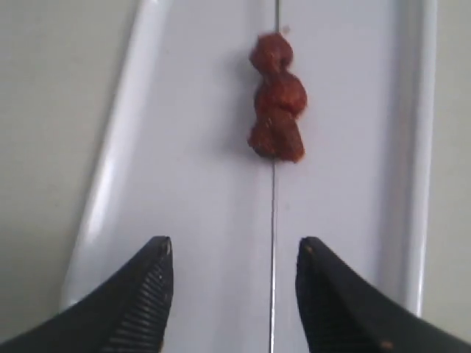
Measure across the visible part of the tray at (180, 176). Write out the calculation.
Real size: about 19.3 cm
Opposite edges: (96, 170), (427, 179)
Size in pixels = sqrt((427 - 96)^2 + (179 - 170)^2) = 331 px
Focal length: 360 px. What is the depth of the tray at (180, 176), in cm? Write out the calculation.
Depth = focal length * real size / size in pixels = 360 * 19.3 / 331 = 21.0 cm
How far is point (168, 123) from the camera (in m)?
0.240
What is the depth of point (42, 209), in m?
0.264
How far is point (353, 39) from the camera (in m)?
0.207
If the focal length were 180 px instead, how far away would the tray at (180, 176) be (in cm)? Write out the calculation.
Depth = focal length * real size / size in pixels = 180 * 19.3 / 331 = 10.5 cm
